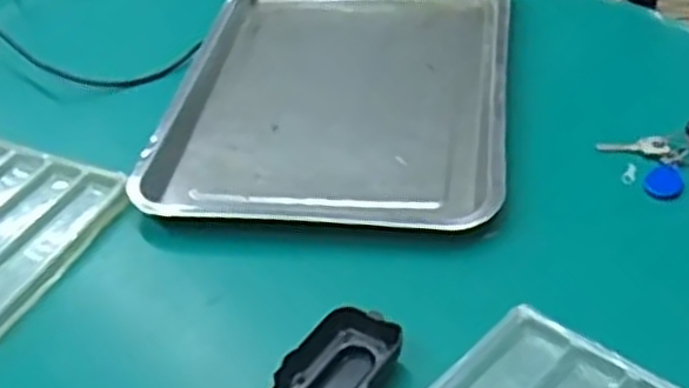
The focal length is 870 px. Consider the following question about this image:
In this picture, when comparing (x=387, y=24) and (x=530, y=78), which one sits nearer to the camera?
(x=530, y=78)

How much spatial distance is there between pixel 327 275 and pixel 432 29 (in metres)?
0.31

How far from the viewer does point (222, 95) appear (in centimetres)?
79.1

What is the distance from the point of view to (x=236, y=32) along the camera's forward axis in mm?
868

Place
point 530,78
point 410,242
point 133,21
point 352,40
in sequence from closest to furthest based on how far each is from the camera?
point 410,242 < point 530,78 < point 352,40 < point 133,21

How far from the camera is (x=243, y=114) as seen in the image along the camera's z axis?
2.528 ft

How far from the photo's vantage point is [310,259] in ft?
2.18

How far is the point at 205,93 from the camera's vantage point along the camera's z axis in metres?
0.79

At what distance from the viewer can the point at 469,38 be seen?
2.755 feet

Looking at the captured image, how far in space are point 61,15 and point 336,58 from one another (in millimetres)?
388

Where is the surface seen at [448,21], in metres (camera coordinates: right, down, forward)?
(0.103, -0.171, 0.863)

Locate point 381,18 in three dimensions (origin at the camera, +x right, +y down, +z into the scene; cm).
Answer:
(3.8, -17.8, 88.1)

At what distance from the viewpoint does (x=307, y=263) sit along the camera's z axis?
666 mm

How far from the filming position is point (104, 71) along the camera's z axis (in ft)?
3.42

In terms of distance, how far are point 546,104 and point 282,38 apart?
0.28 m

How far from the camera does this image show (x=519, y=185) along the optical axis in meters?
0.66

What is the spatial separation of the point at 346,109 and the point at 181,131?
14.7cm

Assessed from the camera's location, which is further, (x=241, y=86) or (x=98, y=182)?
(x=241, y=86)

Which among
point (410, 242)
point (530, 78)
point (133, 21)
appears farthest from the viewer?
point (133, 21)

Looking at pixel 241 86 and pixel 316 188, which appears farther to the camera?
pixel 241 86

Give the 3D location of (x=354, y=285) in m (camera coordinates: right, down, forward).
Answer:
(0.008, 0.069, 0.664)

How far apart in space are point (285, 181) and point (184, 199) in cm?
8.0

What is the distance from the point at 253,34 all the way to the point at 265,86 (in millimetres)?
87
